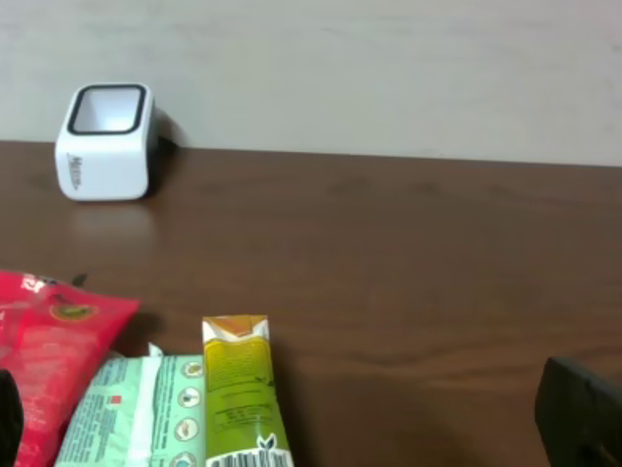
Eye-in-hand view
hand lateral shift for the scanner @ (105, 141): left by 159 mm
gripper approach distance the scanner @ (105, 141): 402 mm
